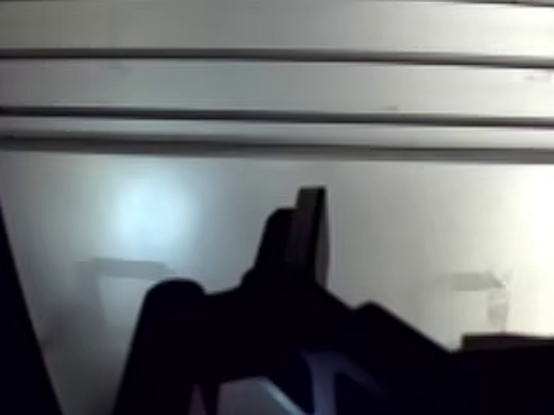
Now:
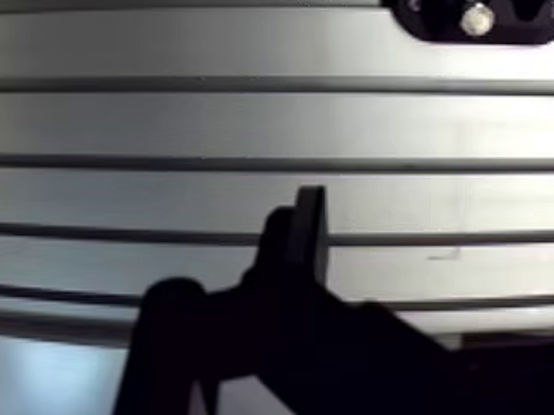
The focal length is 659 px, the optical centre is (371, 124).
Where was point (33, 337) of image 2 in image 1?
[170, 154]
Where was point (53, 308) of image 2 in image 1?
[191, 126]
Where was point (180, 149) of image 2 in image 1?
out of view
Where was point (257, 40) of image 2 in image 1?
out of view
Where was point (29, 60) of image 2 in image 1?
out of view
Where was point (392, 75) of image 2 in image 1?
out of view
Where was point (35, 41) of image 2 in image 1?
out of view
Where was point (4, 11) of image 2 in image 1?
out of view
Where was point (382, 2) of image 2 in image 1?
out of view
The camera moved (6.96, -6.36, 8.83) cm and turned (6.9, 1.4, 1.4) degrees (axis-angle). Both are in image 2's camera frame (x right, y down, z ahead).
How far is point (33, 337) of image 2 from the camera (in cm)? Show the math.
Same point in image 1: (170, 154)
Lens distortion: too large to triangulate
Depth ≈ 40.3 cm
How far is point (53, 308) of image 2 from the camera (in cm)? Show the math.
Same point in image 1: (191, 126)
Lens distortion: too large to triangulate
Depth ≈ 41.2 cm
